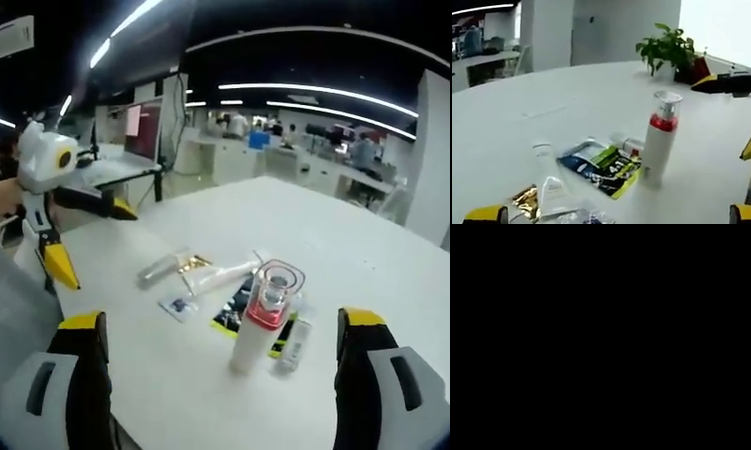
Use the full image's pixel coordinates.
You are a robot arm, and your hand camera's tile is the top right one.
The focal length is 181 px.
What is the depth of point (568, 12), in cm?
250.6
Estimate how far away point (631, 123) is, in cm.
52.2
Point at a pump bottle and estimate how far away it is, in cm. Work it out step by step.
Pixel: (657, 139)
Edges: (645, 136), (672, 142)
Apparent span = √((672 - 645)² + (142 - 136)²) = 28 px
True span ≈ 4.2 cm
Depth = focal length · true span / apparent span = 181 · 4.2 / 28 = 27.2 cm
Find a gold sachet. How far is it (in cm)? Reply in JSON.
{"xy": [525, 203], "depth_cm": 24.3}
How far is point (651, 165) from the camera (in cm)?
29.0
